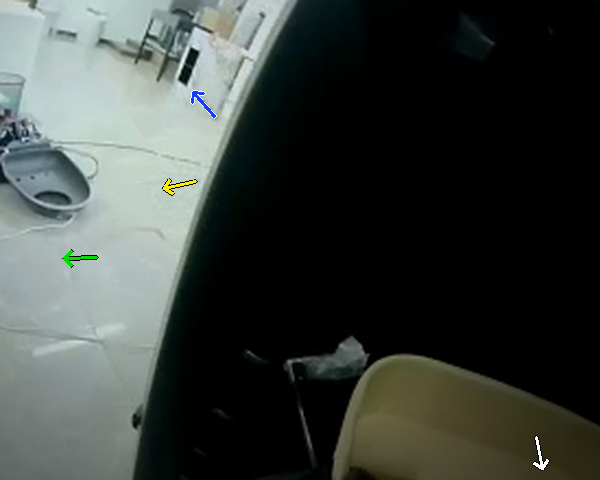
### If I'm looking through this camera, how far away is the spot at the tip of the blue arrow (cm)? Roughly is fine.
367

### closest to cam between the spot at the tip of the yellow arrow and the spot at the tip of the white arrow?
spot at the tip of the white arrow

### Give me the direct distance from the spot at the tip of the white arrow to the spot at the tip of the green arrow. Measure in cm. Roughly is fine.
137

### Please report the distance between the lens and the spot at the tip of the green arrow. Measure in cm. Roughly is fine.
108

